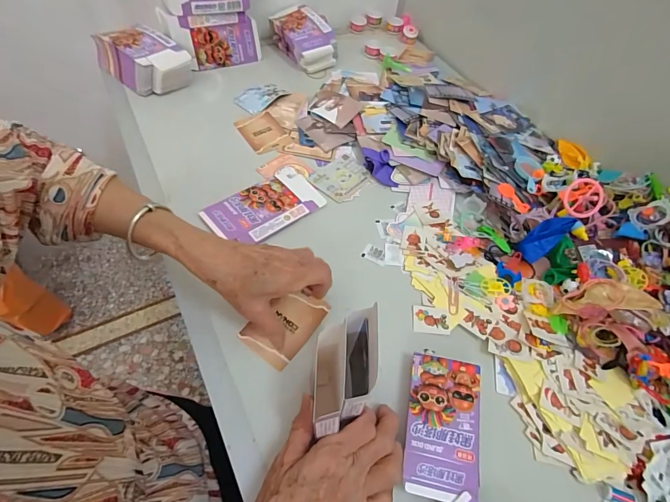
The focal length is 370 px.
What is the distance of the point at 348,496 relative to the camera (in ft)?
0.926

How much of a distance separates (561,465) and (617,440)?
0.186 feet

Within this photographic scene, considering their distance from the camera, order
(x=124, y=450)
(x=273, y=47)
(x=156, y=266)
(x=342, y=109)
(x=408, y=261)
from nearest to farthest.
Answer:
(x=124, y=450) < (x=408, y=261) < (x=342, y=109) < (x=273, y=47) < (x=156, y=266)

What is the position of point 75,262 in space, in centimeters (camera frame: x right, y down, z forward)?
(-79.9, 3.6, 112.4)

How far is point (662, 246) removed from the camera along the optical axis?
45.2 centimetres

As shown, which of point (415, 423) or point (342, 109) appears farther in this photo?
point (342, 109)

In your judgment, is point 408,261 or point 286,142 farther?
point 286,142

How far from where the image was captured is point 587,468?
1.092 feet

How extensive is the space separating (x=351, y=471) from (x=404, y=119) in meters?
0.502

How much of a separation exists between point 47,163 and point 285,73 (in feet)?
1.626

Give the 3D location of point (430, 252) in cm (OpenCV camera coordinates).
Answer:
(12.1, 0.2, 46.4)

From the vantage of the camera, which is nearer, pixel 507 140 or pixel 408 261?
pixel 408 261

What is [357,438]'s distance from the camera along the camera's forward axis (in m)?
0.301

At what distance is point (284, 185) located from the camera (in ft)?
1.668

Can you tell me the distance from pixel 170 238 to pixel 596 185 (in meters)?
0.513

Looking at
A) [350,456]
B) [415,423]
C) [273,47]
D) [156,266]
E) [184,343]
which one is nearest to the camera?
[350,456]

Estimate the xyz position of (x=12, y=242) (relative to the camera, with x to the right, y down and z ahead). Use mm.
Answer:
(-251, -6, 285)

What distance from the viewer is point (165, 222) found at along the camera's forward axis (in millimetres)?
322

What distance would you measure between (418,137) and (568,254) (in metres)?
0.267

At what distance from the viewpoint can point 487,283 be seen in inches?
16.98

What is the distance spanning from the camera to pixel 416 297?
432 mm

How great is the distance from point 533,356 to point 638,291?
149 mm

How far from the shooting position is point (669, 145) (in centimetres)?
58.6
